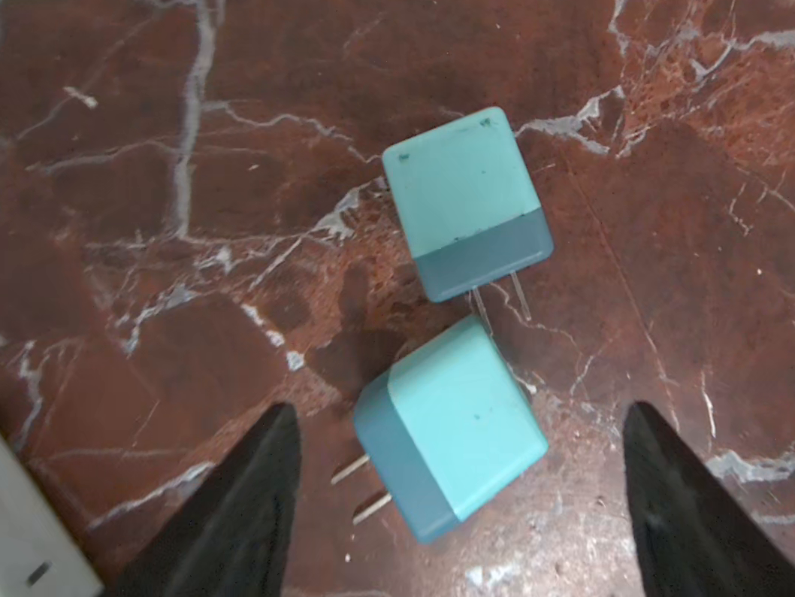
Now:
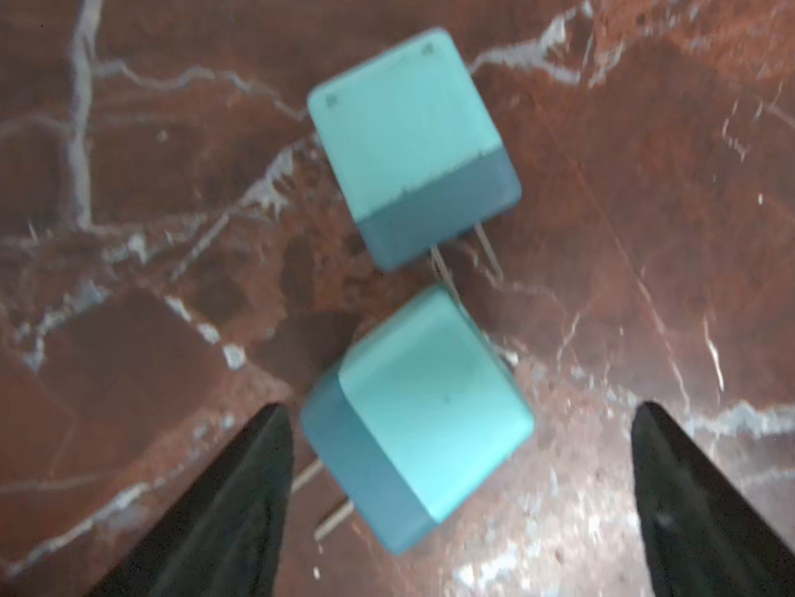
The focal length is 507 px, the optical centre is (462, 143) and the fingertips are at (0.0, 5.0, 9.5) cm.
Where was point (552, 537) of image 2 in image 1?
[554, 551]
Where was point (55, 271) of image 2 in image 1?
[154, 271]
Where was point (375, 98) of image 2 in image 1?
[439, 159]
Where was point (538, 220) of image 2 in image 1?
[562, 270]
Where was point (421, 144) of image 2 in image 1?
[474, 202]
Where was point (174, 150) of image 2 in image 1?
[262, 179]
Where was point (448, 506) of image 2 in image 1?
[470, 508]
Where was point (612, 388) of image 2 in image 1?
[616, 424]
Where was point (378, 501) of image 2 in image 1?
[412, 496]
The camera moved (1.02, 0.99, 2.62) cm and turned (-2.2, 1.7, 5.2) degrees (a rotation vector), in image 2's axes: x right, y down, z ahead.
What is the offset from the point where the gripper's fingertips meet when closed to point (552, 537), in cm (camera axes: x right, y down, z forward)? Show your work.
Same point in image 1: (554, 551)
Lens distortion: small, but non-square pixels can throw off triangulation
Depth by eye ≈ 14.8 cm
Right of the camera ≈ 2.6 cm
Down from the camera ≈ 10.8 cm
Offset = (right, down, depth) - fingertips = (2.6, 10.8, 14.8) - (0.0, 5.0, 9.5) = (2.6, 5.8, 5.3) cm
If I closed now, would that point be between the fingertips? no
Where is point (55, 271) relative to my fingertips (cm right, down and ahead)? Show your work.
Same point in image 1: (154, 271)
Lens distortion: small
Without the rotation = (154, 271) rotated by (2.2, -1.7, -5.2) degrees = (148, 281)
Disparity in x = 148 - 55 = 93 px
Pixels from centre = 148 - 462 = -314 px
Depth = (focal length * move right - pixels from centre * move ahead) / disparity = (507 * 1.02 - (-314) * 2.62) / 93 = (517.14 - (-822.68)) / 93 = 1339.82 / 93 = 14.4 cm
Right of the camera ≈ -11.6 cm
Down from the camera ≈ 3.4 cm
Offset = (right, down, depth) - fingertips = (-11.6, 3.4, 14.4) - (0.0, 5.0, 9.5) = (-11.6, -1.6, 4.9) cm
If I closed now, would that point be between the fingertips? no
